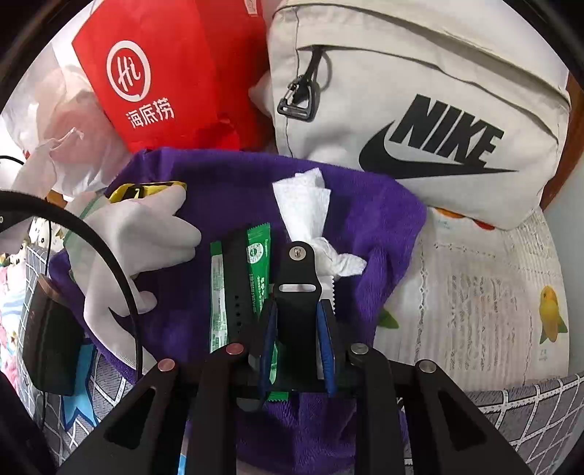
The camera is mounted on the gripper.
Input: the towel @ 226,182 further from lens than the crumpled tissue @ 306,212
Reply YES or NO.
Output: YES
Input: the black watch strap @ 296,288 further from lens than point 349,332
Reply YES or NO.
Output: YES
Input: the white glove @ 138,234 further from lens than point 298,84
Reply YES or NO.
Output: NO
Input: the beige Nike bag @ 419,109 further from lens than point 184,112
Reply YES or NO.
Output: NO
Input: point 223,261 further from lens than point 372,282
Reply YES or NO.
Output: YES
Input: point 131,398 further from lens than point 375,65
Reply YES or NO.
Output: NO
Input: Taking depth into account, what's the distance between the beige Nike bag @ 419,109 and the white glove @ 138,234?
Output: The beige Nike bag @ 419,109 and the white glove @ 138,234 sit about 206 mm from each other.
